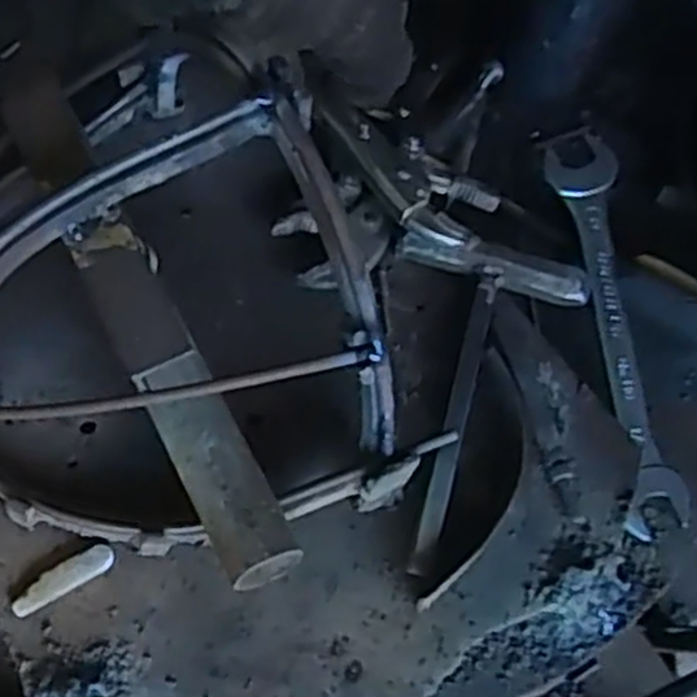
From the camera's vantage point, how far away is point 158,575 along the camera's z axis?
383 mm

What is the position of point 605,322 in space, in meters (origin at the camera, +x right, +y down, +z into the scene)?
(0.127, -0.010, 0.479)

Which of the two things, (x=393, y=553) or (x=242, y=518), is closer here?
(x=242, y=518)

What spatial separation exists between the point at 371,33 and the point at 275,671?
29.3 cm

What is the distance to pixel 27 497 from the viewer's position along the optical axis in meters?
0.376

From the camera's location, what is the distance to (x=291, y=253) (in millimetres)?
479

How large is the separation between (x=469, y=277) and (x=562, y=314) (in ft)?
0.168

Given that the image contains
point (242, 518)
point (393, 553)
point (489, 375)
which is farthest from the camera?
point (489, 375)

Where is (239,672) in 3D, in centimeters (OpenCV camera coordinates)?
(-4.6, 13.8, 36.7)

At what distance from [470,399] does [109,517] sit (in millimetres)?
181

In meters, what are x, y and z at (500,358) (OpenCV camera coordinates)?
(0.071, 0.007, 0.450)

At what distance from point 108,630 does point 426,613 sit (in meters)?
0.139

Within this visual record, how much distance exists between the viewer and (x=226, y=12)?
0.409 meters

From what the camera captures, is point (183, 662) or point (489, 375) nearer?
point (183, 662)

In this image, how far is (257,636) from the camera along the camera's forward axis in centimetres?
37.5

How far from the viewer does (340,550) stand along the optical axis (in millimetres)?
402

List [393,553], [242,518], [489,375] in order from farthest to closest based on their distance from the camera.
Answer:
1. [489,375]
2. [393,553]
3. [242,518]

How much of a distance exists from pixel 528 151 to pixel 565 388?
0.168 m

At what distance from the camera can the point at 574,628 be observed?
418 millimetres

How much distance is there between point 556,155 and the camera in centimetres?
50.9

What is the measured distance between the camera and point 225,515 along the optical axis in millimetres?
356

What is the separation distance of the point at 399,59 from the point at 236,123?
13.6 cm
